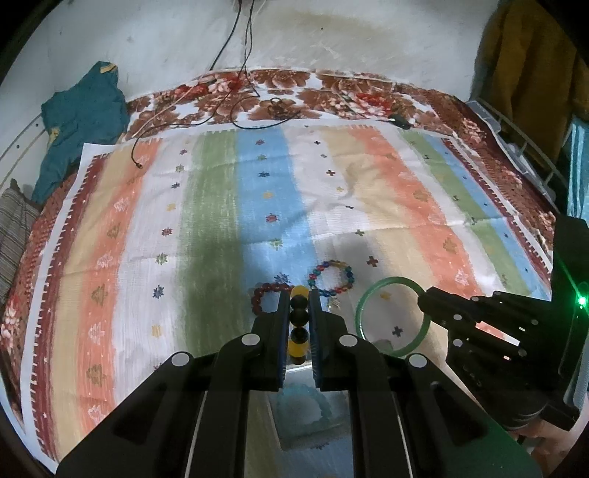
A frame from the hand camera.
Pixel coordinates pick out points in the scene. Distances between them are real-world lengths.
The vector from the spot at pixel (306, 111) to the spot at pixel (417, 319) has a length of 64.1 cm.
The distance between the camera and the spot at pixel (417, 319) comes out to 28.8 cm.
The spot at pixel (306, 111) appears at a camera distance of 62.3 cm.
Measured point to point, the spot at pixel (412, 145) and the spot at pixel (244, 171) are 50.3 cm apart.
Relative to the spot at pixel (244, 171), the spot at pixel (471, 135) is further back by 27.2 cm.
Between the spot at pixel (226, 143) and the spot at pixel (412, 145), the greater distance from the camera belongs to the spot at pixel (412, 145).
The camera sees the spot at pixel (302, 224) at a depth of 37.2 cm.
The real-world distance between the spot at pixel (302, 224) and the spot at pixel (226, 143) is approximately 30.4 cm.
